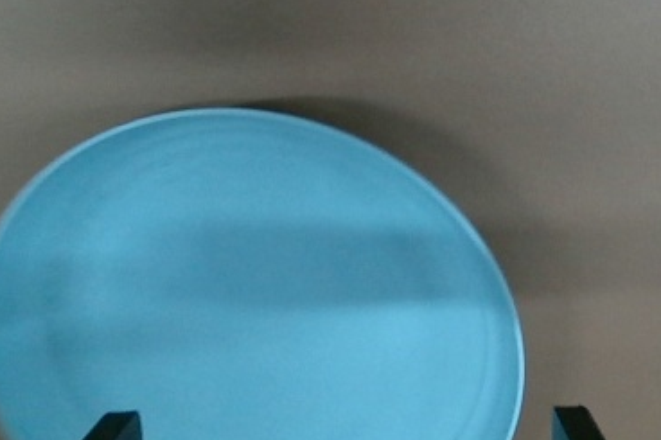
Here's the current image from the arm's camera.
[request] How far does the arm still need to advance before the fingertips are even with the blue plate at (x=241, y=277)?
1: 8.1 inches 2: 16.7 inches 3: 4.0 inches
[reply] 3
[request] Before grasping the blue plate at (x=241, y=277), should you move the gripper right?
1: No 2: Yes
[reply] 1
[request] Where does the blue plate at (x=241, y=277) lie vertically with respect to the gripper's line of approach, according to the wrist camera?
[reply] Up 0.2 inches.
